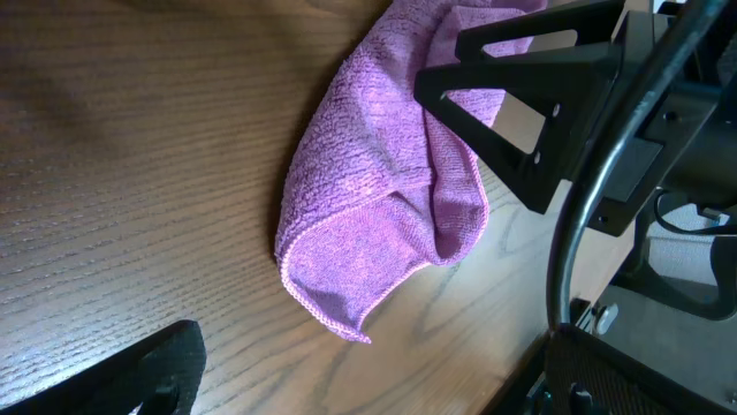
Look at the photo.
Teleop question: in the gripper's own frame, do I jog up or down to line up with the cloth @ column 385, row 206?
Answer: Down.
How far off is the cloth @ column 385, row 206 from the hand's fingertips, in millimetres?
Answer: Roughly 137 millimetres.
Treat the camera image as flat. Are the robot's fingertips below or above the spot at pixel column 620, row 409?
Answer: Above.
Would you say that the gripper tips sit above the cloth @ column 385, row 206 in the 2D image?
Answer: No.
